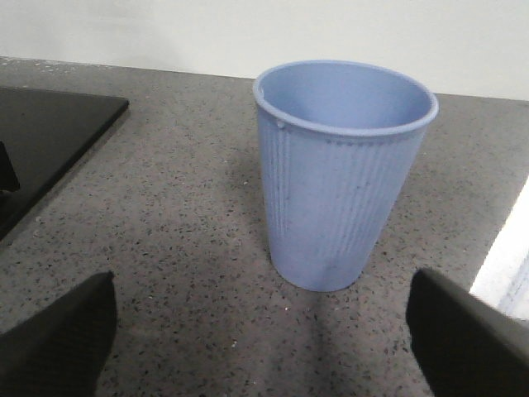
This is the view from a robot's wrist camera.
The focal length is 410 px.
[request] width check, the pale blue ribbed cup vs 10cm: is it wider
[reply] no
[request] Sanity check: how long is the pale blue ribbed cup really? Answer in a sentence.
[reply] That's around 11.1cm.
[request] Let me know the depth of the pale blue ribbed cup. Tell me briefly.
[reply] Maybe 15.7cm.
